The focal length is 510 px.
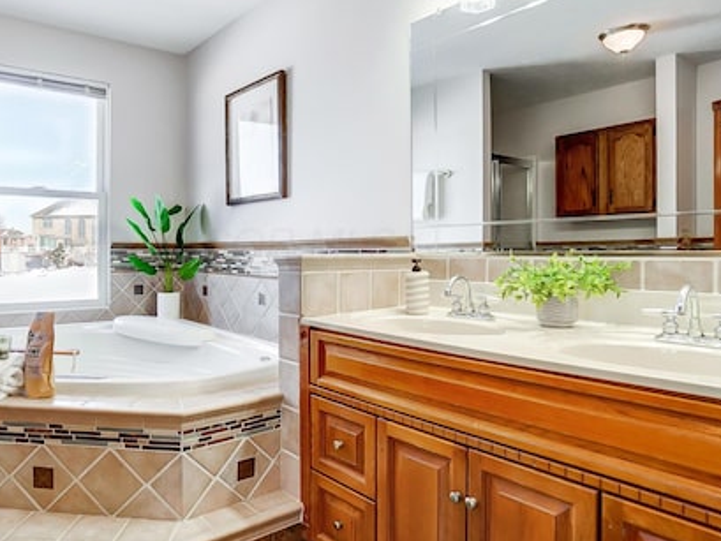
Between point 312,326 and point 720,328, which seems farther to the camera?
point 312,326

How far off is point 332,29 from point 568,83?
1175mm

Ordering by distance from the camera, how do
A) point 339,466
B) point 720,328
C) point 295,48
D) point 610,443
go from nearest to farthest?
point 610,443
point 720,328
point 339,466
point 295,48

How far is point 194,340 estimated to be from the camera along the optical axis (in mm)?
2630

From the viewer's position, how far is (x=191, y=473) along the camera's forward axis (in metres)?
1.67

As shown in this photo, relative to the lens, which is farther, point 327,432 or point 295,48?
point 295,48

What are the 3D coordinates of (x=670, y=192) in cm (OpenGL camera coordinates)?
(86, 23, -160)

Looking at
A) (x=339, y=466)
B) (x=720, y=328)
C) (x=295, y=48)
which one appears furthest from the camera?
(x=295, y=48)

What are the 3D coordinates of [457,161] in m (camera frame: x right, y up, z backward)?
(0.35, 0.42, -2.02)

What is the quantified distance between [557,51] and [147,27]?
2.48 metres

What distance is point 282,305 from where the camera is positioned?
6.06 ft

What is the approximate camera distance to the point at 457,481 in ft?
4.39

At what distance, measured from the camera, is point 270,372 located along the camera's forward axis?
2.02 meters

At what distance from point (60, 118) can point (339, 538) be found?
2894 millimetres

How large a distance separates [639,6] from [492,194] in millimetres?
693

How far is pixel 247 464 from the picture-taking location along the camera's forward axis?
5.96 feet

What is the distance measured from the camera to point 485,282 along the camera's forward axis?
1976 millimetres

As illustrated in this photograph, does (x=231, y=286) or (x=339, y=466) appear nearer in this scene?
(x=339, y=466)

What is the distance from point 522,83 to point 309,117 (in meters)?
1.09

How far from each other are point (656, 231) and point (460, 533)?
100 centimetres

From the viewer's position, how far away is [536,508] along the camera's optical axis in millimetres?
1208

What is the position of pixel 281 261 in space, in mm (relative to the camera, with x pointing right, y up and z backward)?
(-290, 34, -1799)

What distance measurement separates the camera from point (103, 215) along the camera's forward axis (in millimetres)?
3180
